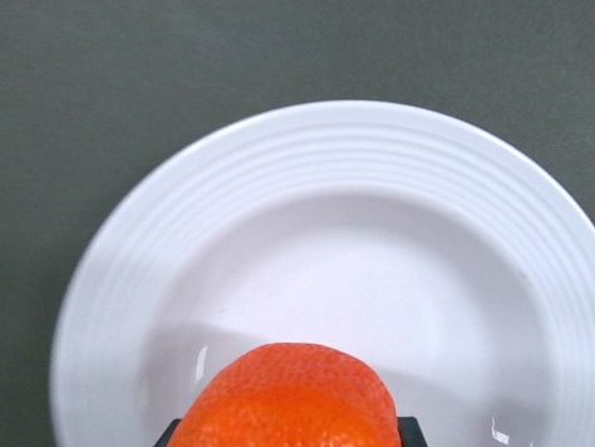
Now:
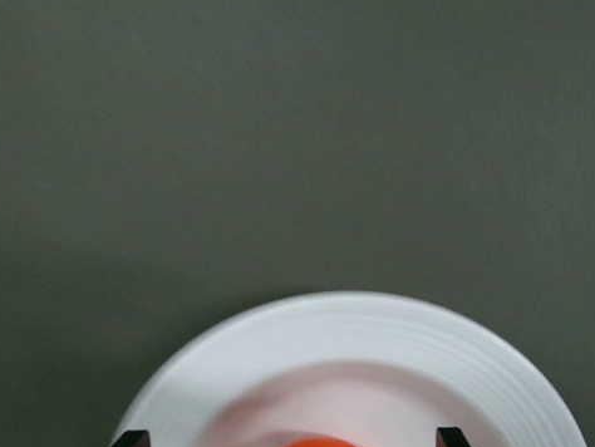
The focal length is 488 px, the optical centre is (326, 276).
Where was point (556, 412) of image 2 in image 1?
[587, 242]
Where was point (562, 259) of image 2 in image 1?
[583, 85]
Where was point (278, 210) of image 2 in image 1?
[254, 35]
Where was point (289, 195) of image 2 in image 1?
[266, 16]
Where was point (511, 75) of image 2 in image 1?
out of view
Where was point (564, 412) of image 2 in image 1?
out of view
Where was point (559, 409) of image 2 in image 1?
[590, 239]
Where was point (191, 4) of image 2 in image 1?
out of view
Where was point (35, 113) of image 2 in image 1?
out of view
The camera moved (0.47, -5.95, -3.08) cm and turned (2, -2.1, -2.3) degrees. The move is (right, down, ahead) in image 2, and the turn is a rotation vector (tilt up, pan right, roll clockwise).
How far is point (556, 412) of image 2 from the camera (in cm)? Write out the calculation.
Same point in image 1: (587, 242)
Lens distortion: small
Corrected for the turn = (587, 242) rotated by (-2, 2.1, 2.3) degrees = (611, 270)
Shift in y = 270 - 412 = -142 px
Pixels from centre = 270 - 276 = -6 px
Depth = (focal length * move down - pixels from centre * move ahead) / shift = (488 * (-5.95) - (-6) * (-3.08)) / (-142) = (-2903.6 - 18.48) / (-142) = -2922.08 / (-142) = 20.6 cm
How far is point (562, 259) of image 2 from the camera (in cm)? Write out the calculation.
Same point in image 1: (583, 85)
Lens distortion: small
Corrected for the turn = (583, 85) rotated by (-2, 2.1, 2.3) degrees = (610, 112)
Shift in y = 112 - 259 = -147 px
Pixels from centre = 112 - 276 = -164 px
Depth = (focal length * move down - pixels from centre * move ahead) / shift = (488 * (-5.95) - (-164) * (-3.08)) / (-147) = (-2903.6 - 505.12) / (-147) = -3408.72 / (-147) = 23.2 cm
